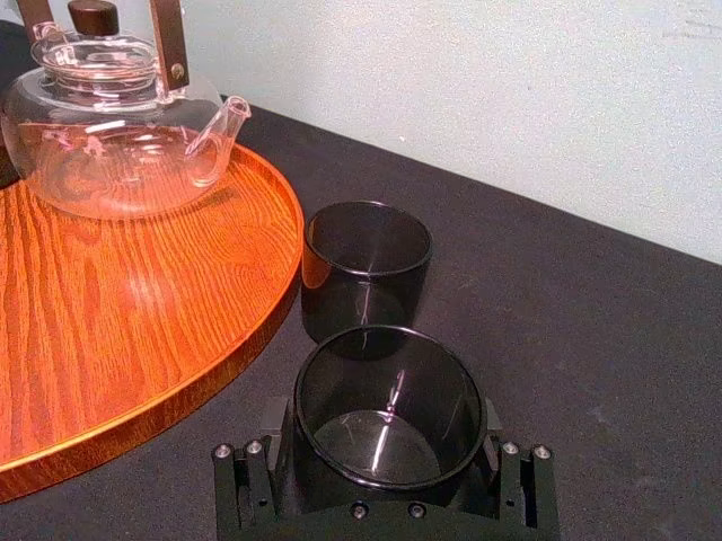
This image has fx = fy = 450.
closer: point (346,17) or point (141,41) - Point (141,41)
lens-to-point (393,423) distance - 20 cm
deeper of point (680,114) and point (377,351) - Point (680,114)
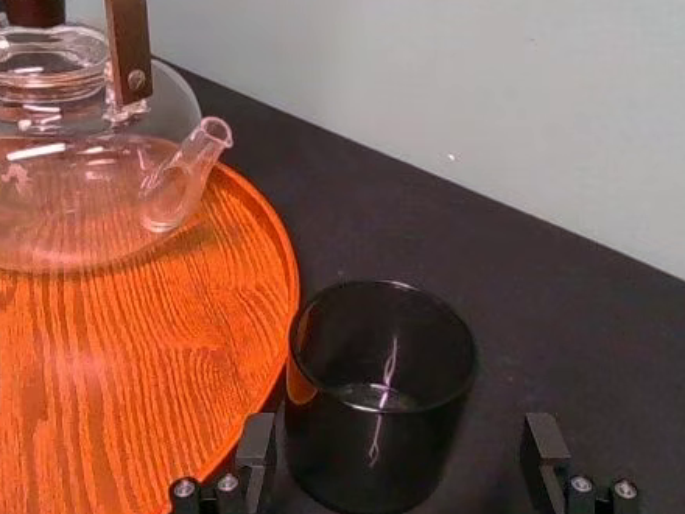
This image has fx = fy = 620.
closer: point (593,307) or point (117,454) - Point (117,454)
lens-to-point (231,240) distance - 35 cm
deeper of point (503,50) and point (391,368) - Point (503,50)
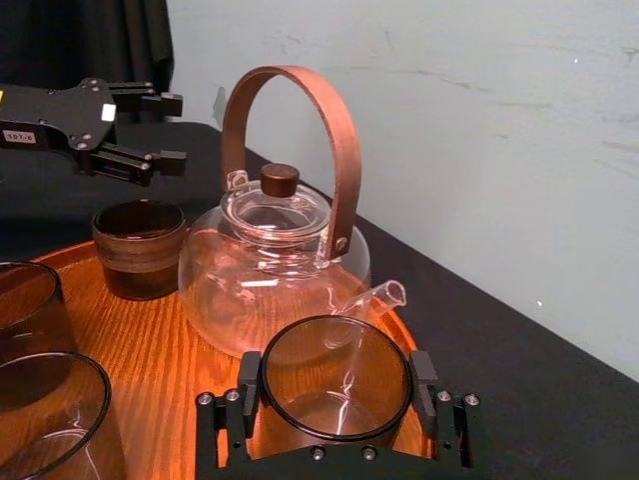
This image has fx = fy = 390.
closer: point (305,435) or point (326,193) - Point (305,435)
lens-to-point (113,56) distance - 86 cm
deeper of point (91,257) and point (418,113) - Point (418,113)
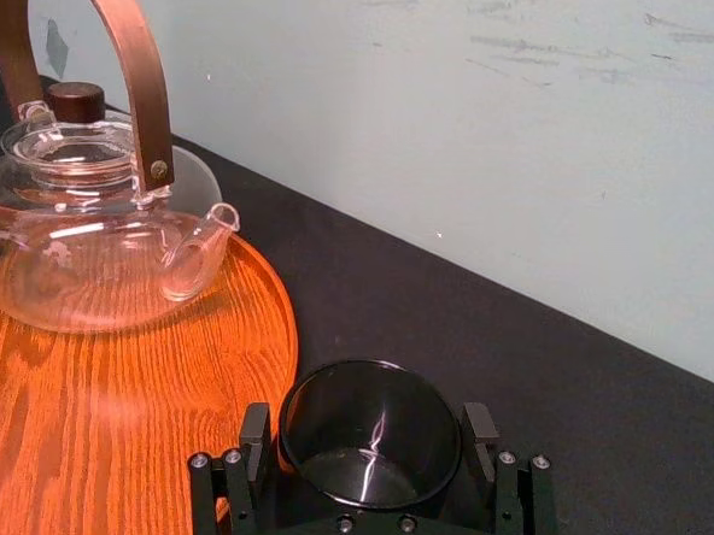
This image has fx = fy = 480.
closer: point (503,431) or point (651,351) - Point (503,431)
lens-to-point (346,45) distance - 38 cm
deeper of point (216,301) and point (428,398) - Point (216,301)
